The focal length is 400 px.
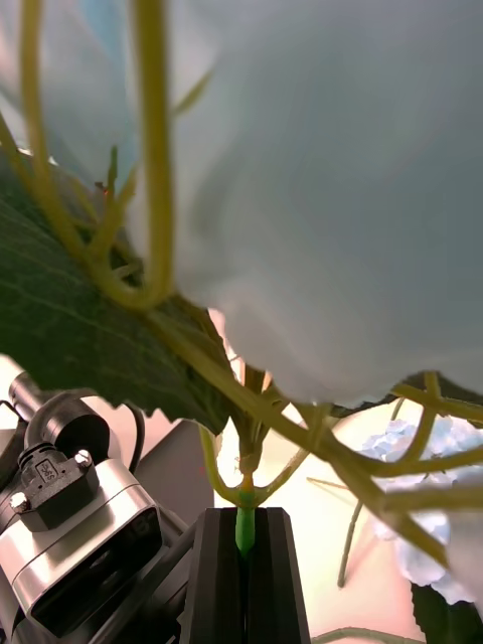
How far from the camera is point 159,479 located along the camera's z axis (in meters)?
2.627

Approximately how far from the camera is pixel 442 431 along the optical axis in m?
0.299

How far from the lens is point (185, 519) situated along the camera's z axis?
6.973 feet

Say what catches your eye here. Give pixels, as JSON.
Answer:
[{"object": "pale petals", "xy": [333, 182]}]

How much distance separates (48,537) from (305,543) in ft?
1.315

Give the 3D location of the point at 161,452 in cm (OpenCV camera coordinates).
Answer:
(-54.5, 94.2, 288.1)

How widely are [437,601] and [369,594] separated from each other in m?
0.131

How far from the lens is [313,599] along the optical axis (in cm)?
40.2

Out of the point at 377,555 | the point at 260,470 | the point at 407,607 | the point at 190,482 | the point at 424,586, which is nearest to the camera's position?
the point at 424,586

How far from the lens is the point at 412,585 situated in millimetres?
263

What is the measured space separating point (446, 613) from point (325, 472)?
0.247 m

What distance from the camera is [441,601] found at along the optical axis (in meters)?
0.252

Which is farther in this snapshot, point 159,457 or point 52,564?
point 159,457

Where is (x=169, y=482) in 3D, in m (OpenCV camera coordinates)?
(-0.424, 1.014, 2.509)

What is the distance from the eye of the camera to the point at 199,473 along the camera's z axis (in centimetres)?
229.7

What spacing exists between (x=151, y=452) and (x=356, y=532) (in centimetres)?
281.6

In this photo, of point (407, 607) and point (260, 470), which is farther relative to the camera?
point (260, 470)

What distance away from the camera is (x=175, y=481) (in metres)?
2.460
